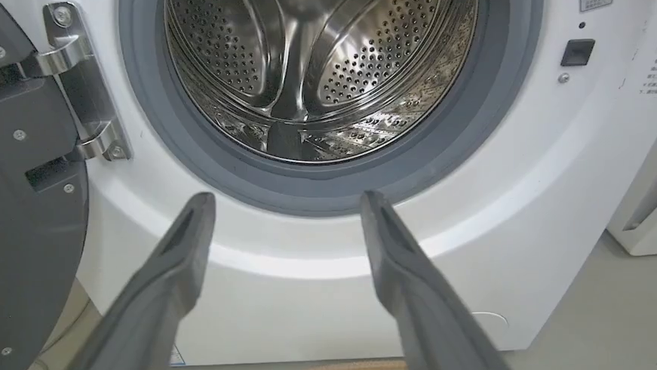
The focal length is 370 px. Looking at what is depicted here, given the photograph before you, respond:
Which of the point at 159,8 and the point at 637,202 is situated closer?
the point at 159,8

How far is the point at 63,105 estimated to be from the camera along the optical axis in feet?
0.878

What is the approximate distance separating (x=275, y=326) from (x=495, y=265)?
0.948ft

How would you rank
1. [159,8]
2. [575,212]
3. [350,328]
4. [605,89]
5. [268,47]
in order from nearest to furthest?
1. [159,8]
2. [605,89]
3. [575,212]
4. [350,328]
5. [268,47]

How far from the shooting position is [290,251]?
438 mm

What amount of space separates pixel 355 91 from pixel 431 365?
702 millimetres

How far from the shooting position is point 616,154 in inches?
14.41

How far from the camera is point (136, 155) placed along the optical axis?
342 mm

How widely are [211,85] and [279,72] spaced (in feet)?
0.433

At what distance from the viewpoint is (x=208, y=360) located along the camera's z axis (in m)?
0.548

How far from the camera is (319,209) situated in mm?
403

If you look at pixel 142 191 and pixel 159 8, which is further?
pixel 142 191

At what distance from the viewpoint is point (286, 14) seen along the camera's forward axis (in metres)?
0.640

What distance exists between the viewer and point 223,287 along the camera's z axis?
1.438 feet

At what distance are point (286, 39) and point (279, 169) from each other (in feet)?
1.075

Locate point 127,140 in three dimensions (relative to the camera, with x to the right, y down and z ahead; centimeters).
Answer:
(-18.9, -4.1, 32.7)

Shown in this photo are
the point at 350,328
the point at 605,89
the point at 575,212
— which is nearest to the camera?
the point at 605,89

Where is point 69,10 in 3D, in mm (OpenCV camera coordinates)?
(-196, -132, 256)

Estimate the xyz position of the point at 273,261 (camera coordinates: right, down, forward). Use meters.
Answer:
(-0.068, 0.092, 0.436)

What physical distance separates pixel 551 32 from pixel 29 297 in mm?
485

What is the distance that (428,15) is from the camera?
2.160 feet

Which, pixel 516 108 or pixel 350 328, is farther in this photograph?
pixel 350 328

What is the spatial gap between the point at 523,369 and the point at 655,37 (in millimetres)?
498
